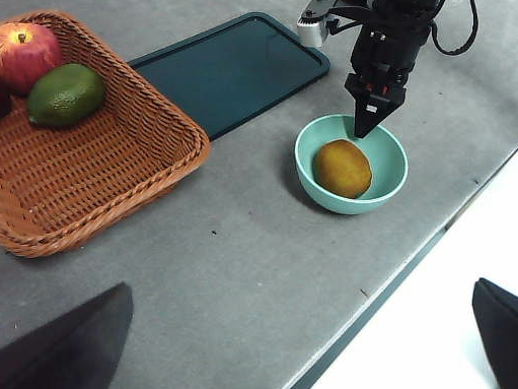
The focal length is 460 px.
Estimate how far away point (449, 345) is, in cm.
42.6
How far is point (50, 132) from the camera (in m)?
0.488
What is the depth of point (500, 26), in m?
0.810
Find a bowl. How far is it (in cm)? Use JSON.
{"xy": [388, 182], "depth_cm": 49.2}
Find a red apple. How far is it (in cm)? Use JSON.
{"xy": [18, 51], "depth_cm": 46.5}
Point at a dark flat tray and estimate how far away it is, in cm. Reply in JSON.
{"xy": [226, 69], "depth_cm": 61.6}
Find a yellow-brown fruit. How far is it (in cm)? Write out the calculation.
Pixel: (342, 167)
Edge pixels: (320, 148), (364, 191)
Size in pixels = √((364 - 320)² + (191 - 148)²) = 62 px
True size ≈ 6.7 cm
Distance from the camera = focal length · true size / size in pixels = 460 · 6.7 / 62 = 49.7 cm
